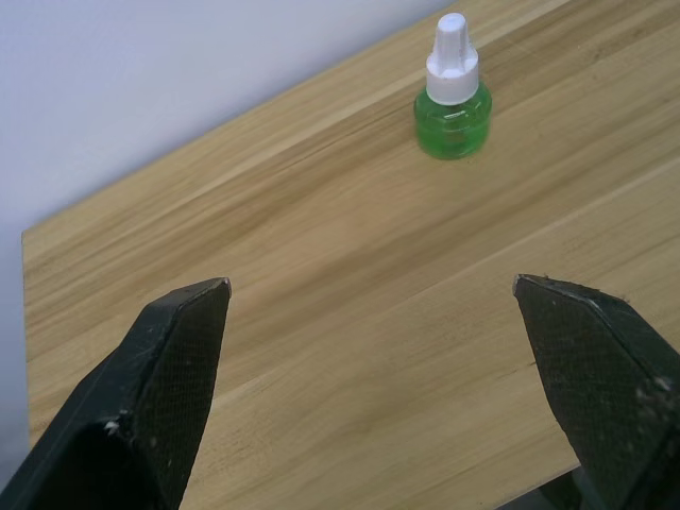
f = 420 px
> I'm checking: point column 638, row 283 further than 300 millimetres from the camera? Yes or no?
no
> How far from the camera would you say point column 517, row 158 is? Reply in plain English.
The camera sees point column 517, row 158 at a depth of 253 millimetres.
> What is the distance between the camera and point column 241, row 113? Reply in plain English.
From the viewpoint of this photo, point column 241, row 113 is 339 millimetres away.
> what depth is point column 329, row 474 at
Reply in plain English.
The distance between the lens and point column 329, row 474 is 213 millimetres.
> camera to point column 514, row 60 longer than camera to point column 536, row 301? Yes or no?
yes
